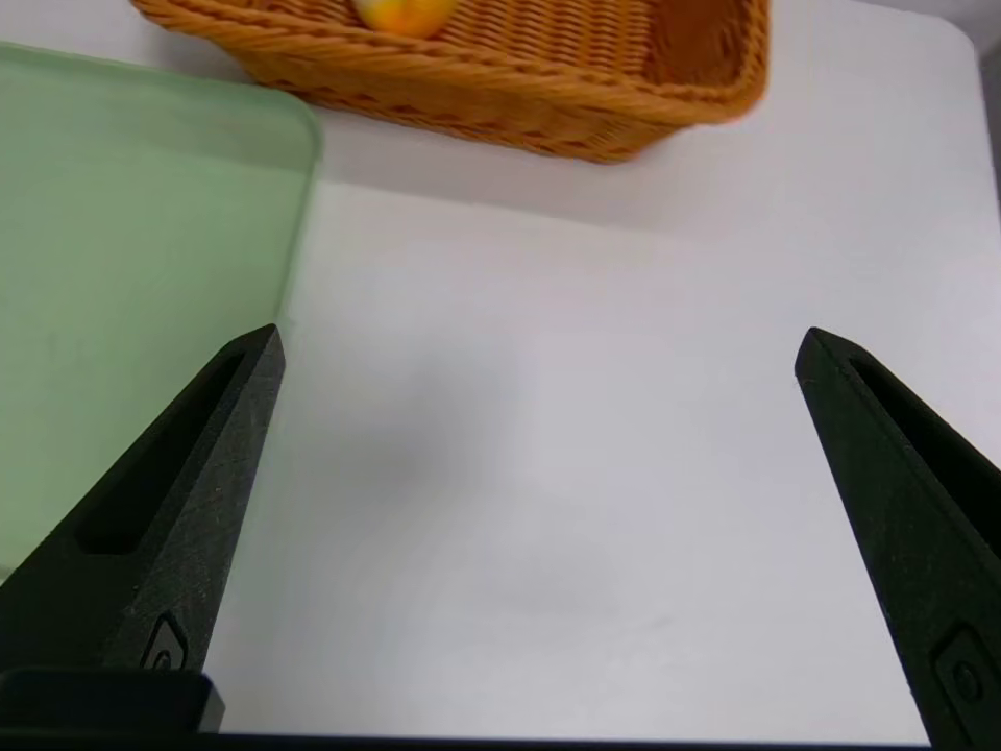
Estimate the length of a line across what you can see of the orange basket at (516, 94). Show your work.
Actual size ~ 26.2 cm
Edge pixels: (257, 81), (766, 81)
Size in pixels = 766 - 257 = 509 px
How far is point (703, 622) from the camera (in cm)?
31.7
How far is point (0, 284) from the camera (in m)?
0.331
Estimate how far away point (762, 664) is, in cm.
31.4
